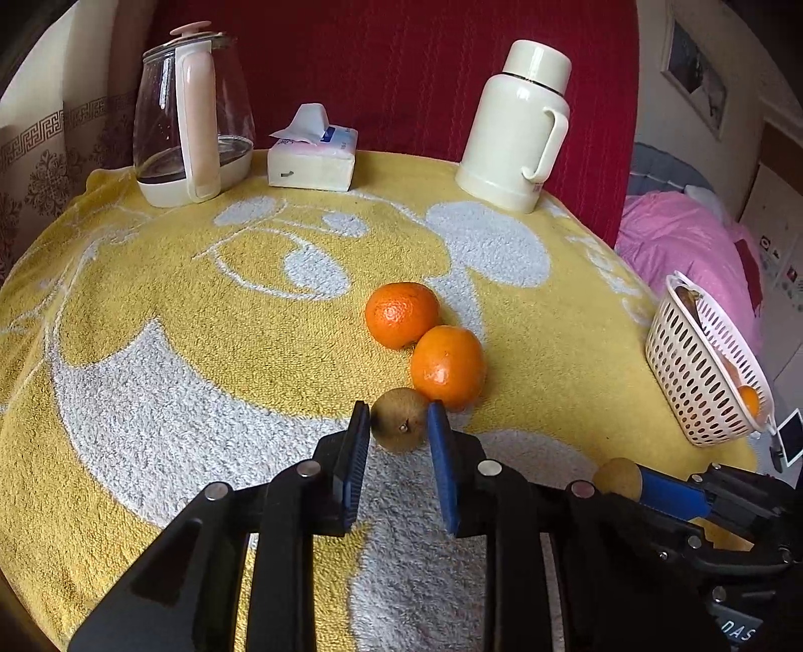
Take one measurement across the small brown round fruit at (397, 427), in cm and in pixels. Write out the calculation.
Physical size ≈ 2.8 cm
Opposite edges: (396, 453), (401, 387)
Apparent size = sqrt((401 - 396)^2 + (453 - 387)^2) = 66 px
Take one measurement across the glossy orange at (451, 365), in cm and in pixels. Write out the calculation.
Physical size ≈ 3.6 cm
Opposite edges: (415, 348), (484, 381)
Apparent size = sqrt((484 - 415)^2 + (381 - 348)^2) = 76 px
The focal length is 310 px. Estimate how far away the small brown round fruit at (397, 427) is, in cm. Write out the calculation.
Distance = focal length * physical size / apparent size = 310 * 2.8 / 66 = 13.2 cm
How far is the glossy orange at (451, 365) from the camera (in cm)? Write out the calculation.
Distance = focal length * physical size / apparent size = 310 * 3.6 / 76 = 14.7 cm
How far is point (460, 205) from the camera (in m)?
0.328
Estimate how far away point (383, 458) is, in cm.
12.8
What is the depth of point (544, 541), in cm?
10.6
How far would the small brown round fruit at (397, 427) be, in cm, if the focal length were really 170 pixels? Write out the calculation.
Distance = focal length * physical size / apparent size = 170 * 2.8 / 66 = 7.2 cm
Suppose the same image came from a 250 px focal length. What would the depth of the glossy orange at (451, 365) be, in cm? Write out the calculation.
Distance = focal length * physical size / apparent size = 250 * 3.6 / 76 = 11.8 cm
